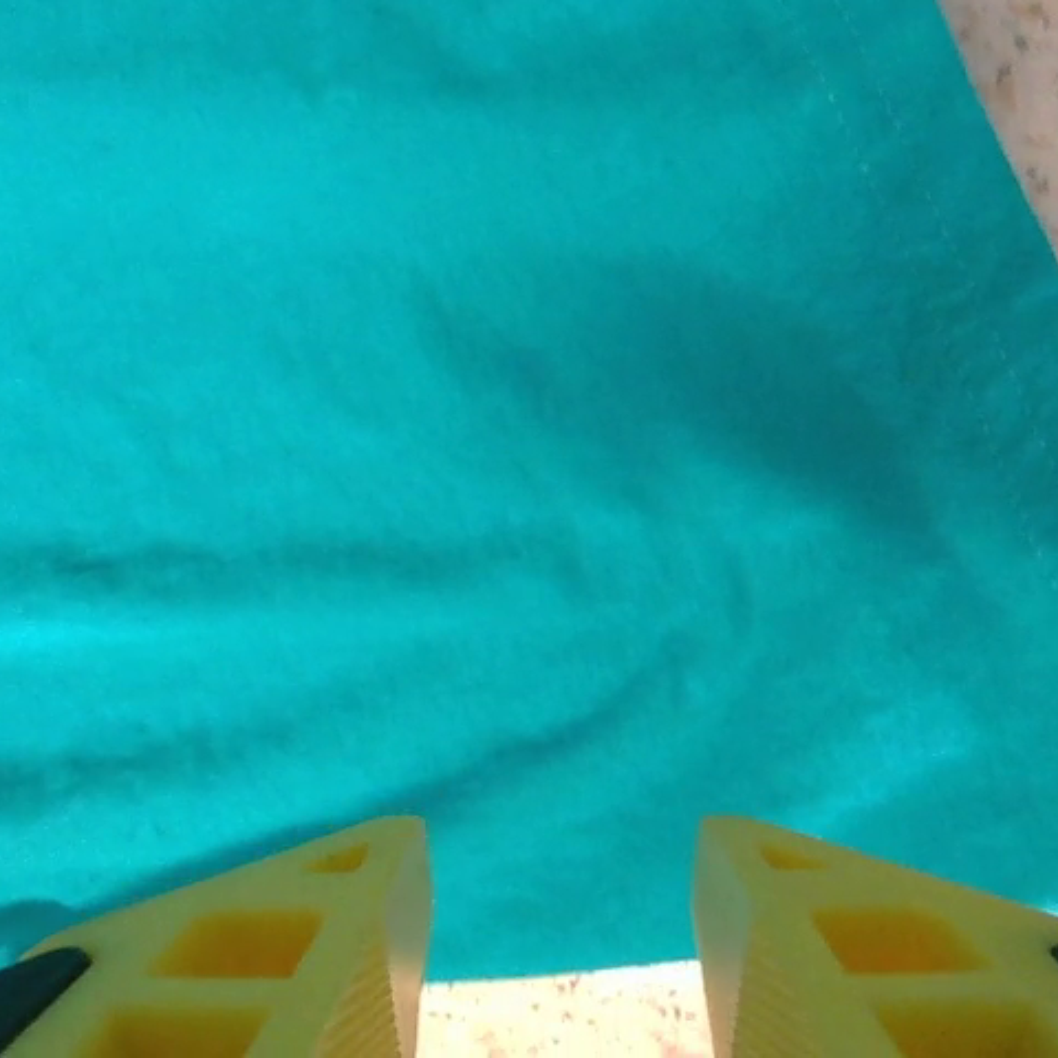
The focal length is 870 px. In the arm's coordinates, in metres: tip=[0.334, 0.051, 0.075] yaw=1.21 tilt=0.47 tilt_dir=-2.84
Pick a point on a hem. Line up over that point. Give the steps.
Hem: pixel (990, 276)
Spot straight below the gripper: (665, 702)
Gap right in the picture ≈ 0.051 m
Gap up in the picture ≈ 0.069 m
Picture right, in the arm's axes = (cos(yaw), sin(yaw)) = (cos(1.21), sin(1.21)) = (0.353, 0.936)
Picture up, in the arm's axes = (-sin(yaw), cos(yaw)) = (-0.936, 0.353)
Move = gap right × picture right + gap up × picture up = 0.051 × (0.353, 0.936) + 0.069 × (-0.936, 0.353) = (-0.047, 0.072) m
New position = tip + move = (0.334, 0.051) + (-0.047, 0.072) = (0.287, 0.123) m
Length of the move = √((-0.047)² + 0.072²) = 0.086 m
Lined up to begin with (within 0.02 m)? 0.086 ≥ 0.02, so no
